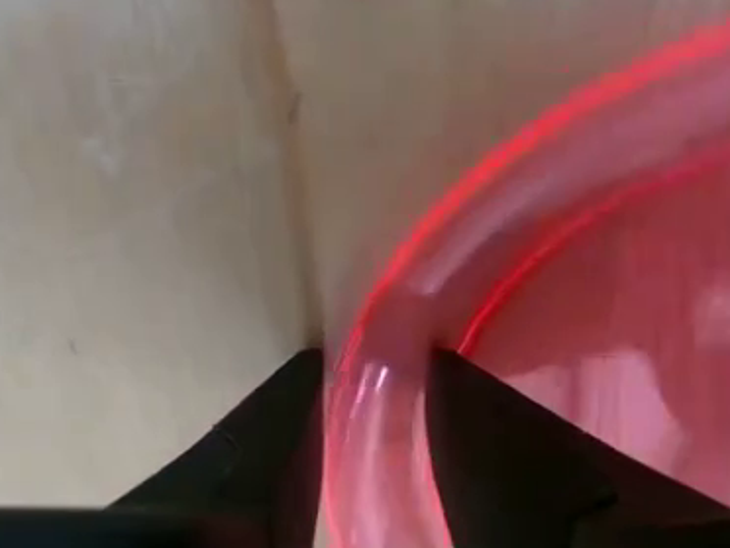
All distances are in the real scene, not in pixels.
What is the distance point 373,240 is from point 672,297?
0.048 meters

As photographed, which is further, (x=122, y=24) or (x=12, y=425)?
(x=12, y=425)

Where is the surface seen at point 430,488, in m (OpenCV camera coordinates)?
(0.012, 0.039, 0.117)

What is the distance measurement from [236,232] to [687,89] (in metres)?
0.061

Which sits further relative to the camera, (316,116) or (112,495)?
(112,495)

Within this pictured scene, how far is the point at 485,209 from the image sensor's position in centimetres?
8.8

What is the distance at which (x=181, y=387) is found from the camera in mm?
99

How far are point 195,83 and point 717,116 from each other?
6.7 cm

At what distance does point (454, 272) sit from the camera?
0.308ft

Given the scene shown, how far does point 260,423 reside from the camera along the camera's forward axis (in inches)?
2.96

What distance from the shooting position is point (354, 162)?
8.2cm

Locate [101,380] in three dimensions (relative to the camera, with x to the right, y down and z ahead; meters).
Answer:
(-0.041, 0.017, 0.097)

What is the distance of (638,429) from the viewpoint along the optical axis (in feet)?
0.367

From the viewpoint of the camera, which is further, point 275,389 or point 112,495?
point 112,495

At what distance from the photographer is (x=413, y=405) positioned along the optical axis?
0.354ft

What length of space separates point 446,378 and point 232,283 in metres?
0.035

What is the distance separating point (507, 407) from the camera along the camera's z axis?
83mm

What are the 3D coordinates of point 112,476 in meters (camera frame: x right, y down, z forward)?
(-0.044, 0.035, 0.108)

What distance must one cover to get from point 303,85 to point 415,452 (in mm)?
67

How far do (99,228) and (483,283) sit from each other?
0.056m

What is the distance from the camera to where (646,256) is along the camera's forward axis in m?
0.096
